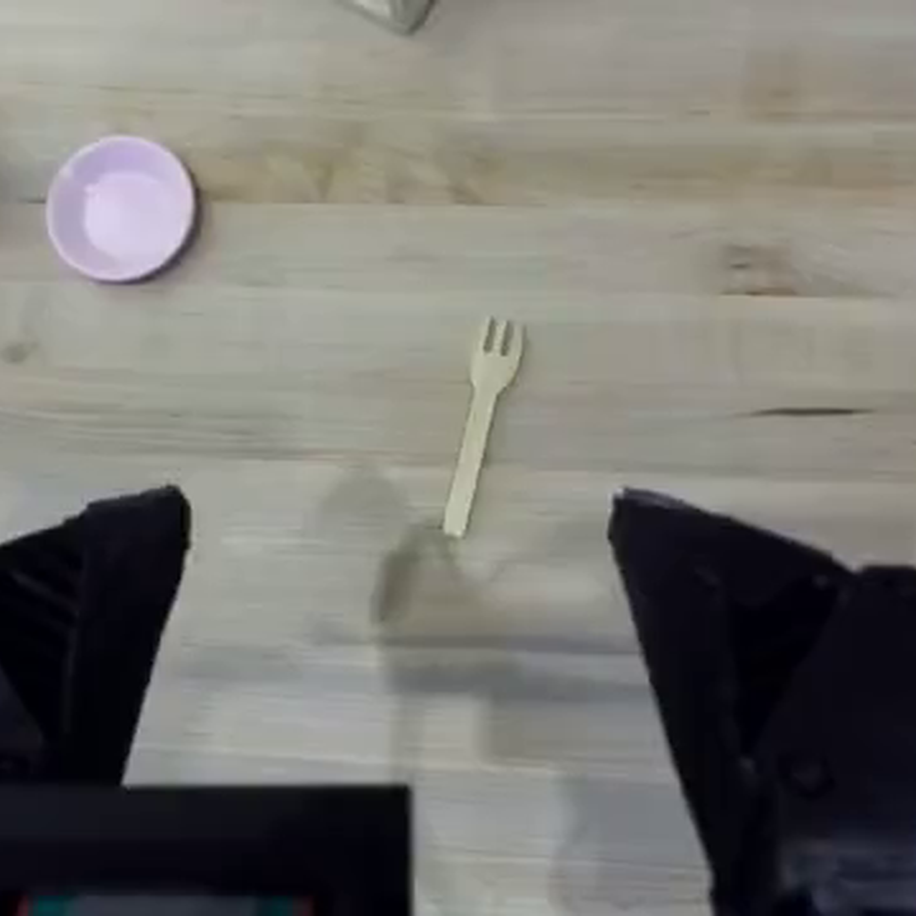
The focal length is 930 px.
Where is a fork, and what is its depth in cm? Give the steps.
Pixel: (499, 344)
Opposite edges: (451, 535), (505, 320)
Size in the image = sqrt((505 - 451)^2 + (535 - 320)^2) = 222 px
Actual size: about 11.1 cm
Depth = focal length * actual size / size in the image = 930 * 11.1 / 222 = 46.5 cm
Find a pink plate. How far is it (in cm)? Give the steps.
Pixel: (120, 204)
Opposite edges: (47, 209), (197, 209)
Size in the image = 197 - 47 = 150 px
Actual size: about 8.1 cm
Depth = focal length * actual size / size in the image = 930 * 8.1 / 150 = 50.2 cm
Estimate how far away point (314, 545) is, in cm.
46.5
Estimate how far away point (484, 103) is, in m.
0.488
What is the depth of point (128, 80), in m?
0.506
